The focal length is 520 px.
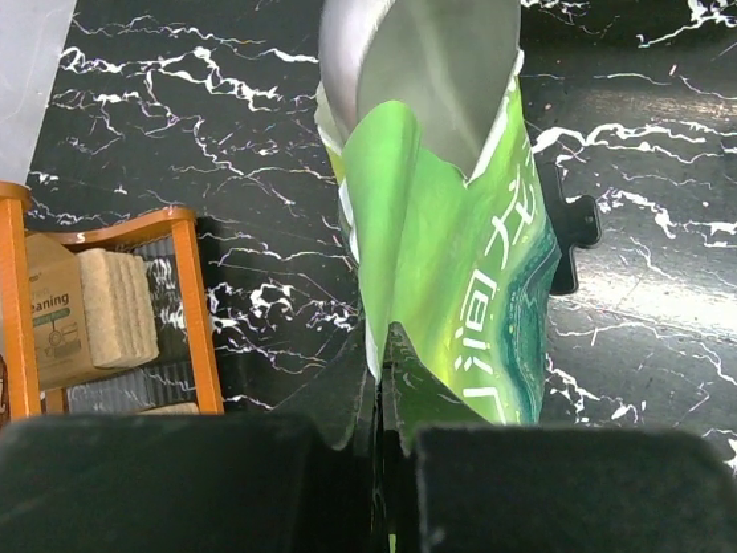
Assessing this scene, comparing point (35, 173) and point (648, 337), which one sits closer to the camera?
point (648, 337)

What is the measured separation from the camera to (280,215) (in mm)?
469

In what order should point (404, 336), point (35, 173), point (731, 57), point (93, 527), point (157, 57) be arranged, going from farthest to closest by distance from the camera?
point (35, 173), point (157, 57), point (731, 57), point (404, 336), point (93, 527)

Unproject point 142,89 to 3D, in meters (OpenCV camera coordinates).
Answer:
(-0.232, -0.193, 0.533)

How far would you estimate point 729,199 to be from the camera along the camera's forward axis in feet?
1.17

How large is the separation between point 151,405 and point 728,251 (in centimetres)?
49.8

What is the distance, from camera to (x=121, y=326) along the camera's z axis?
17.25 inches

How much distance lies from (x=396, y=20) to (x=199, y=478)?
14.9cm

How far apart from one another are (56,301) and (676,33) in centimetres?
54.5

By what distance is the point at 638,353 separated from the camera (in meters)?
0.37

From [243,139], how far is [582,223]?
0.31 meters

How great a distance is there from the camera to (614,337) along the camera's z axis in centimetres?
37.3

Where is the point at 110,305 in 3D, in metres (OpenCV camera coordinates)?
(-0.214, 0.024, 0.434)

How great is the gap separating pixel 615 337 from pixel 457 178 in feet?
0.86

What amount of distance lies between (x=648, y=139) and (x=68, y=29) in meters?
0.60

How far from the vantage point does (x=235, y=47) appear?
502 millimetres

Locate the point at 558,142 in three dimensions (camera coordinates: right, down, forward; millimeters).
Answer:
(149, -105, 398)

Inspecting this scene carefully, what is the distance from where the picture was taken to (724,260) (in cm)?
35.5

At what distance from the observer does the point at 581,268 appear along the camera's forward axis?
38.4cm

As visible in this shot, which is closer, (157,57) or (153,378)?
(153,378)

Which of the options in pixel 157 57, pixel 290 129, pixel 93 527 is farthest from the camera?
pixel 157 57

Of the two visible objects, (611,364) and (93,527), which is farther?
(611,364)

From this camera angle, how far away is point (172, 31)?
528 mm
